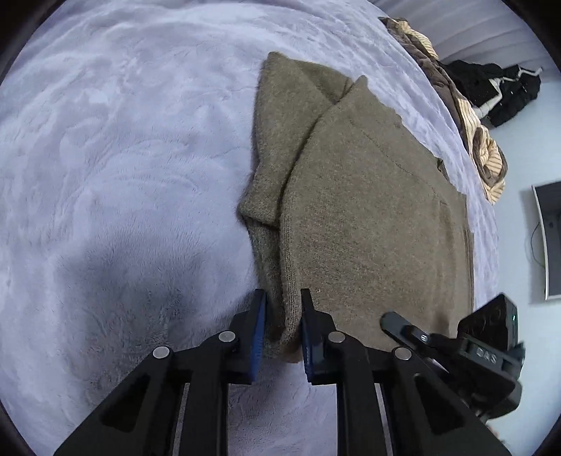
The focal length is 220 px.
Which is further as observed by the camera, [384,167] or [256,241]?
[384,167]

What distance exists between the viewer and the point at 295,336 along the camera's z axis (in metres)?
0.101

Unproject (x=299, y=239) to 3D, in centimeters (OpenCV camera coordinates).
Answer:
(1.0, 0.1, 12.6)

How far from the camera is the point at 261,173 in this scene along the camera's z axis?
130 millimetres

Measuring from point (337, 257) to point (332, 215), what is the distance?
28 millimetres

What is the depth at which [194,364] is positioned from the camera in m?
0.063

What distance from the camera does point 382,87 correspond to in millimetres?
241

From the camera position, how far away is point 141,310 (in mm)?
91

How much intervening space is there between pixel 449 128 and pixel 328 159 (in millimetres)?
504

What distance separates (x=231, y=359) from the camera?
69mm

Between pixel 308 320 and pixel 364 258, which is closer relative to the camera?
pixel 308 320

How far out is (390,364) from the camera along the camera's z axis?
0.205 ft

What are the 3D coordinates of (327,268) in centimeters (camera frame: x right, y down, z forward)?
(2.9, 1.9, 13.3)

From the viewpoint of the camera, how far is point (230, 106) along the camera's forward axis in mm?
134

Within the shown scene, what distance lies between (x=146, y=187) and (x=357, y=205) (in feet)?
0.463

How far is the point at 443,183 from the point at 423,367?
1.012 feet

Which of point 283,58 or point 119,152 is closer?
point 119,152

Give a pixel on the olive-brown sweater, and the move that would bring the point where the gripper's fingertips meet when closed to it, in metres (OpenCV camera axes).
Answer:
(368, 210), offset (0.067, -0.056, 0.027)
